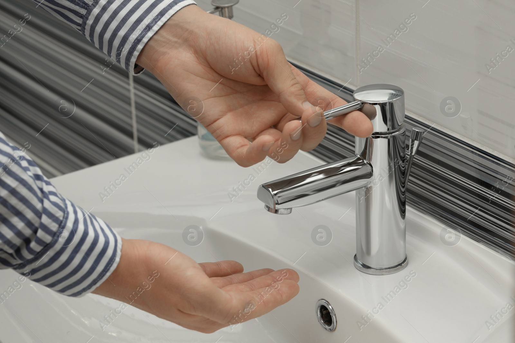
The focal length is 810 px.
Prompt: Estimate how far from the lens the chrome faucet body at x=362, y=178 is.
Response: 65.8cm

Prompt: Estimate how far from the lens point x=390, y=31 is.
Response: 70.0cm

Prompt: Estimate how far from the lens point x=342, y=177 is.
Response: 65.1cm

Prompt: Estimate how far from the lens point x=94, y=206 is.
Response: 84.0cm

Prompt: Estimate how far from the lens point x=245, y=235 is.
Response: 77.9cm

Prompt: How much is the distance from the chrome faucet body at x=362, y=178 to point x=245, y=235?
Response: 16.5cm

